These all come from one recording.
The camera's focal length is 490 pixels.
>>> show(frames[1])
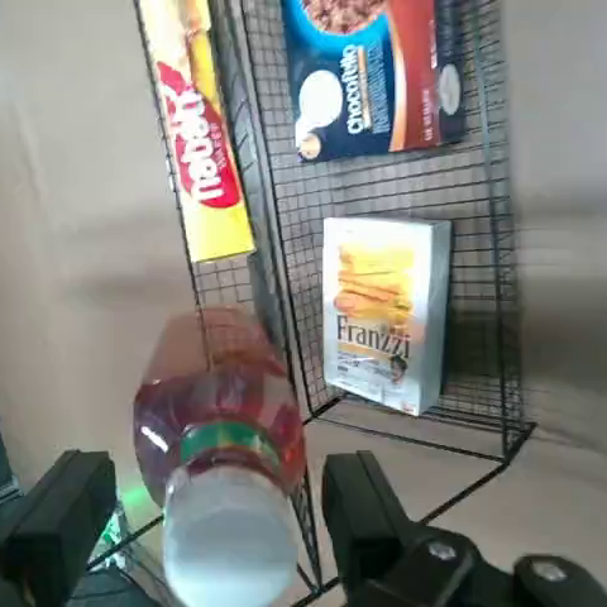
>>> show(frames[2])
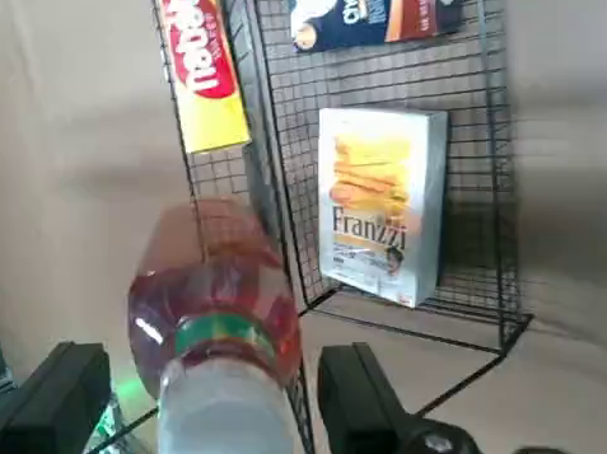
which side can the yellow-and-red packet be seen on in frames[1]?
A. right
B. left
B
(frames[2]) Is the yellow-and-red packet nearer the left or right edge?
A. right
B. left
B
